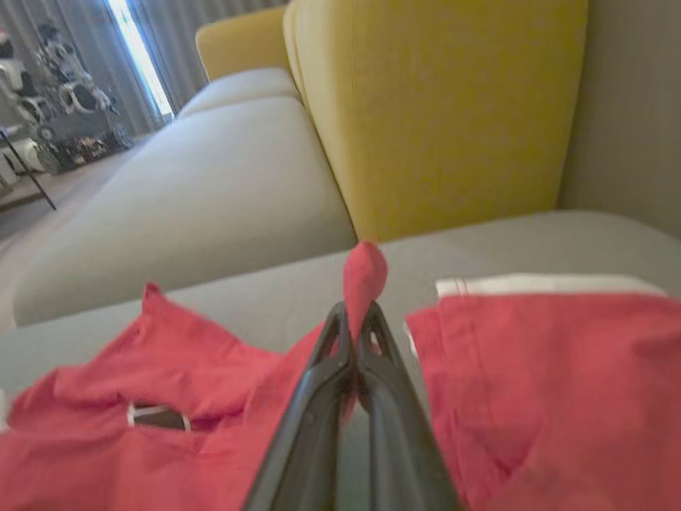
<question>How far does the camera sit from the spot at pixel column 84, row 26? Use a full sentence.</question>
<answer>Looking through the camera, the spot at pixel column 84, row 26 is about 286.1 cm away.</answer>
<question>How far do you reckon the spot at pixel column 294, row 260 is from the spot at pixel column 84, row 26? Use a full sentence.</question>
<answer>distance from the spot at pixel column 294, row 260 to the spot at pixel column 84, row 26 is roughly 352.5 cm</answer>
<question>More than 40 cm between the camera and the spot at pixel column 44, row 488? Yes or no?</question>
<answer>no</answer>
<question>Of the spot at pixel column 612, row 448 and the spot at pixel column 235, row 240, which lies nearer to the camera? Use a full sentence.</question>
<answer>Comparing the spot at pixel column 612, row 448 and the spot at pixel column 235, row 240, the smaller distance from the camera belongs to the spot at pixel column 612, row 448.</answer>
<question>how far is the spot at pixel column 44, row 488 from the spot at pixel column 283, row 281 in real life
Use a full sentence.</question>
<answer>The distance separating the spot at pixel column 283, row 281 and the spot at pixel column 44, row 488 is roughly 23.8 cm.</answer>
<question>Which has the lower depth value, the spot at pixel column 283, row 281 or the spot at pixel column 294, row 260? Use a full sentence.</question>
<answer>Of the spot at pixel column 294, row 260 and the spot at pixel column 283, row 281, the one nearer the lens is the spot at pixel column 283, row 281.</answer>
